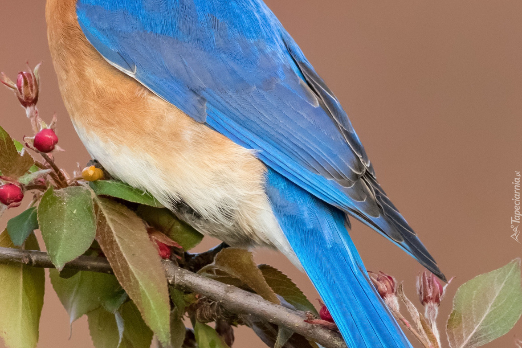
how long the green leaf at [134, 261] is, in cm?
Probably 3.9 cm.
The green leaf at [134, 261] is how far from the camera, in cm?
Around 38.7 cm.
